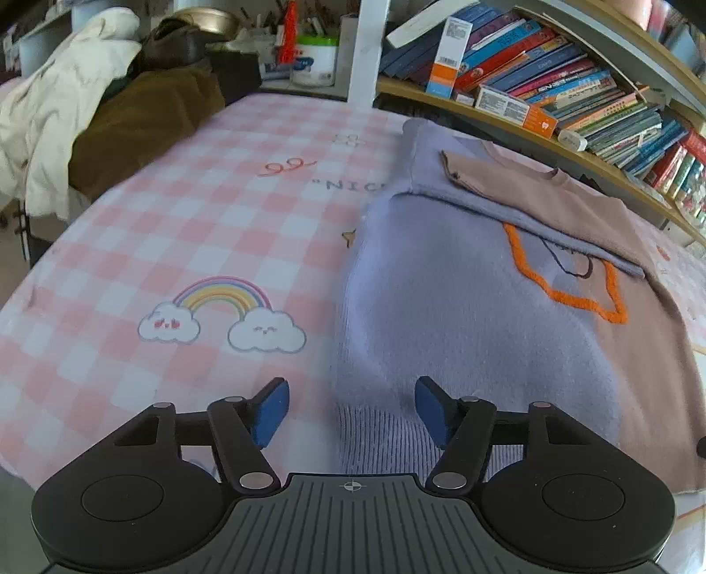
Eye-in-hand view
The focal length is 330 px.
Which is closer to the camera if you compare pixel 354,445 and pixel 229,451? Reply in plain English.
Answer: For pixel 354,445 versus pixel 229,451, closer to the camera is pixel 229,451.
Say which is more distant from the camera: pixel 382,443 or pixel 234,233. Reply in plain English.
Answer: Of the two, pixel 382,443 and pixel 234,233, the farther is pixel 234,233.
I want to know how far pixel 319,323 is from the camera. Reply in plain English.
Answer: The range from the camera to pixel 319,323 is 19.3 cm.
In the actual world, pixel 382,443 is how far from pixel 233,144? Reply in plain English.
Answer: The segment joining pixel 382,443 and pixel 233,144 has a length of 34.1 cm.
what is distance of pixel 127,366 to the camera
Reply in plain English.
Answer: In camera coordinates, pixel 127,366 has a depth of 15.4 cm.
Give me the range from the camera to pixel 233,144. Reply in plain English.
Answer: The photo places pixel 233,144 at a depth of 32.5 cm.
